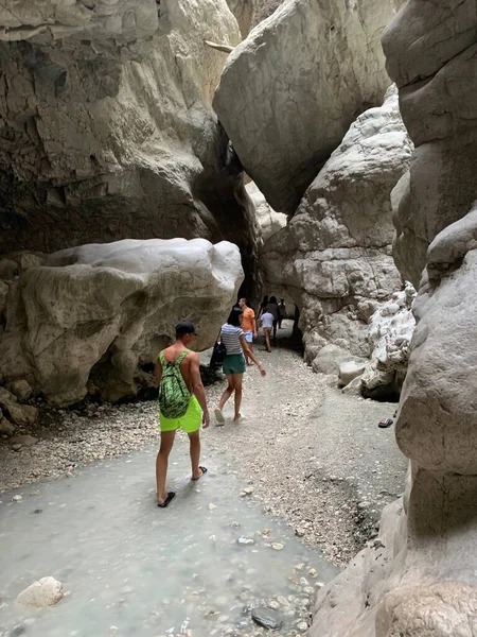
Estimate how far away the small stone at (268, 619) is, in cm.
271.3
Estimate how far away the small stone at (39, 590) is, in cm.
289.8
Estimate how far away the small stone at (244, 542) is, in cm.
356.0
